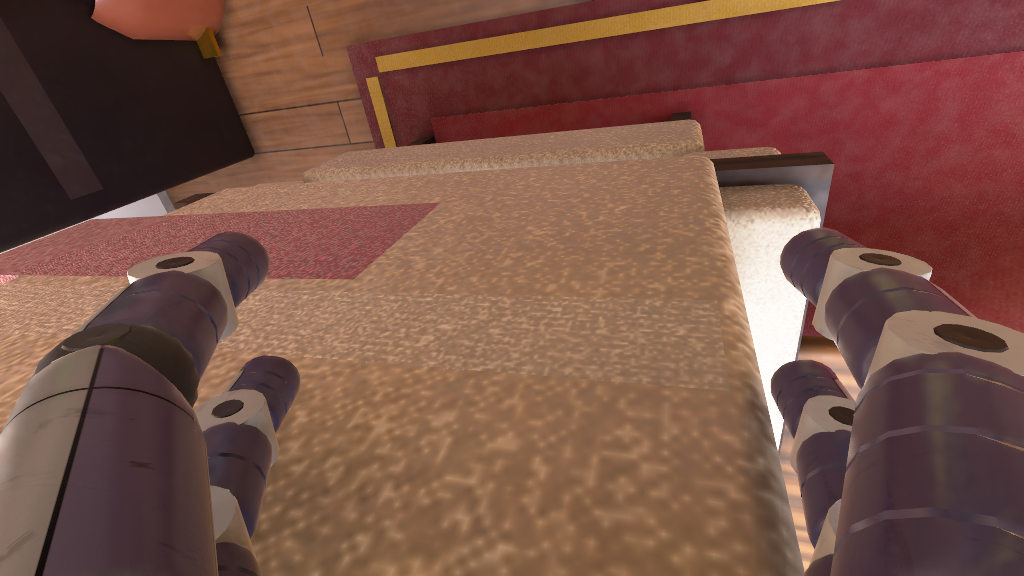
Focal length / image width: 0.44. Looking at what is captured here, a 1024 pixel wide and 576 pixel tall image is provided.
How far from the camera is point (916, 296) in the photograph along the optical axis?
11.8 cm

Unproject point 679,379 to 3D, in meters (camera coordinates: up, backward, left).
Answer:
(-0.045, -0.231, -0.083)

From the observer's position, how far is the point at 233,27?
4.689ft

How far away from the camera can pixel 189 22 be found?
1.336 meters

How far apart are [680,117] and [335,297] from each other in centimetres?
101.3

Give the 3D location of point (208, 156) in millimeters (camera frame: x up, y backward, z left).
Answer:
(417, -1471, 962)

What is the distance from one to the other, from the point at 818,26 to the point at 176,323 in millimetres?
1296

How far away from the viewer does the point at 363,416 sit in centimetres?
24.2

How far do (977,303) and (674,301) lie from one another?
1414mm

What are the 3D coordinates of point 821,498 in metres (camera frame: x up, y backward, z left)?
(-0.064, -0.141, -0.094)

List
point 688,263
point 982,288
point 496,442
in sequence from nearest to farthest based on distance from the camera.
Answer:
point 496,442 → point 688,263 → point 982,288

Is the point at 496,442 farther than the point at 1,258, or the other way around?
the point at 1,258

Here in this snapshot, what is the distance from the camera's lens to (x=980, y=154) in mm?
1031

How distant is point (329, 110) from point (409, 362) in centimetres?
144.6

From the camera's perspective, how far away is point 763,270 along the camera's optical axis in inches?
20.06

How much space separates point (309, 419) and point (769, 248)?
1.542 ft

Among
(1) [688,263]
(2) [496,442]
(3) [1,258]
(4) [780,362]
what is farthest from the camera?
(3) [1,258]

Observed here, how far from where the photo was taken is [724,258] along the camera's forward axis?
1.088 ft

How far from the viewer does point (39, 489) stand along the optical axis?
6.2 centimetres

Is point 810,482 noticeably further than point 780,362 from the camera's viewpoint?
No

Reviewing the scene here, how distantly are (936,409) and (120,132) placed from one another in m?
1.664

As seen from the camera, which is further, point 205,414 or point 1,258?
point 1,258

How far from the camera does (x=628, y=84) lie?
1.171 metres
